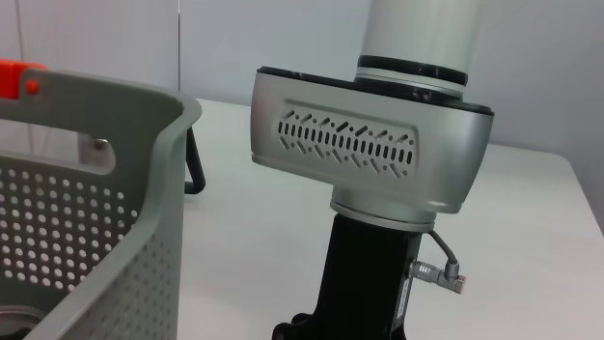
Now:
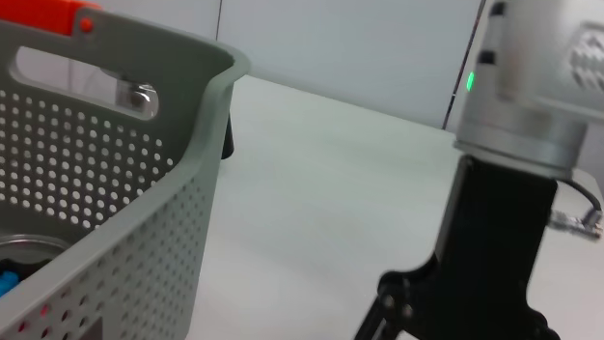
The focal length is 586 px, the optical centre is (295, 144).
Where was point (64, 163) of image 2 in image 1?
[28, 227]
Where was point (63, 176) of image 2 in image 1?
[29, 239]
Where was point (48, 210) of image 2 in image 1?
[19, 275]
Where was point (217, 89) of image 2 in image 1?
[166, 142]
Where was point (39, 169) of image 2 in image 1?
[4, 236]
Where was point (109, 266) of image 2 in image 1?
out of view
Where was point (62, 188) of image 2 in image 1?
[29, 252]
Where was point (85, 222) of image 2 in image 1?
[57, 283]
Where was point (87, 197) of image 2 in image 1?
[56, 258]
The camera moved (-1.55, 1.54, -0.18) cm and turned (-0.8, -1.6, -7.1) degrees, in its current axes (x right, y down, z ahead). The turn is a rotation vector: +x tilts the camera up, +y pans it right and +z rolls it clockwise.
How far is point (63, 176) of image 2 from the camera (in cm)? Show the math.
Same point in image 1: (29, 239)
Lens distortion: small
Without the rotation = (29, 239) rotated by (0.8, 1.6, 7.1) degrees = (40, 197)
Shift in x = 40 − 63 = -23 px
Pixels from centre = 40 − 295 = -255 px
Depth = (focal length × move right − pixels from centre × move ahead) ÷ shift = (586 × (-1.55) − (-255) × (-0.18)) ÷ (-23) = (-908.3 − 45.9) ÷ (-23) = -954.2 ÷ (-23) = 41.5 cm
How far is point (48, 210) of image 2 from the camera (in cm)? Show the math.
Same point in image 1: (19, 275)
Lens distortion: small
Without the rotation = (19, 275) rotated by (0.8, 1.6, 7.1) degrees = (26, 231)
Shift in x = 26 − 48 = -22 px
Pixels from centre = 26 − 295 = -269 px
Depth = (focal length × move right − pixels from centre × move ahead) ÷ shift = (586 × (-1.55) − (-269) × (-0.18)) ÷ (-22) = (-908.3 − 48.42) ÷ (-22) = -956.72 ÷ (-22) = 43.5 cm
